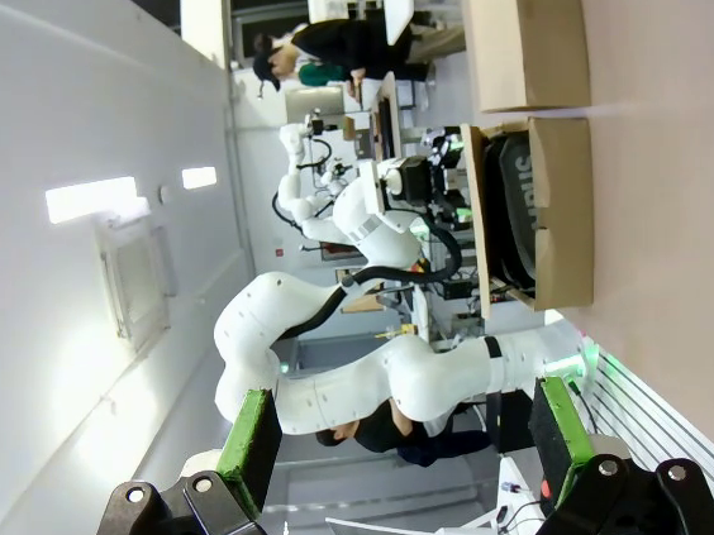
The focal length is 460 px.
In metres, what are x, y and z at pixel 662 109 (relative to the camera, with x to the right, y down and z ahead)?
(0.290, -0.154, 0.356)

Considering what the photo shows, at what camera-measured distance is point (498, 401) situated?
2.193 metres

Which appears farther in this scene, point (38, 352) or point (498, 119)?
point (38, 352)

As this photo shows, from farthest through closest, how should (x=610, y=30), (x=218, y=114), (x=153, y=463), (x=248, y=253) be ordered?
(x=248, y=253) → (x=218, y=114) → (x=153, y=463) → (x=610, y=30)

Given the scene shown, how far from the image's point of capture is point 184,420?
3.267m

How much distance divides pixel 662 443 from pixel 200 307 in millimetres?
4021

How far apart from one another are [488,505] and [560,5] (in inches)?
164.68

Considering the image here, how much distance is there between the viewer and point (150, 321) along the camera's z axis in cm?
300.2

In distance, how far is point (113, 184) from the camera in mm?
2661

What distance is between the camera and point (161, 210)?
135.17 inches

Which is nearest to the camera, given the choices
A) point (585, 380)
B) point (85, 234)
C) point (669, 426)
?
point (669, 426)

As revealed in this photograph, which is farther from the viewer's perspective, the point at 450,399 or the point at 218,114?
the point at 218,114

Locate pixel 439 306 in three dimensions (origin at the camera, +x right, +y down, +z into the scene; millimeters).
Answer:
(477, 226, 2627)

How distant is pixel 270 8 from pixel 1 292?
5655 mm

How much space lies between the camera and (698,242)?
33.5 centimetres

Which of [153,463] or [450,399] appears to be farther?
[153,463]

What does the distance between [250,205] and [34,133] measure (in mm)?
4411

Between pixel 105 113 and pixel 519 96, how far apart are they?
287.6 cm

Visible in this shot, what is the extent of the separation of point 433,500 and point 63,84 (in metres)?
4.325

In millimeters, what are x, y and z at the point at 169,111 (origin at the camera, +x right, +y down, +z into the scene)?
(-1665, -1374, 3704)

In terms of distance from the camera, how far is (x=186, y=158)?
4.124 metres

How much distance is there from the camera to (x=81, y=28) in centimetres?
218.2

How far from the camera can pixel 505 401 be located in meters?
2.167
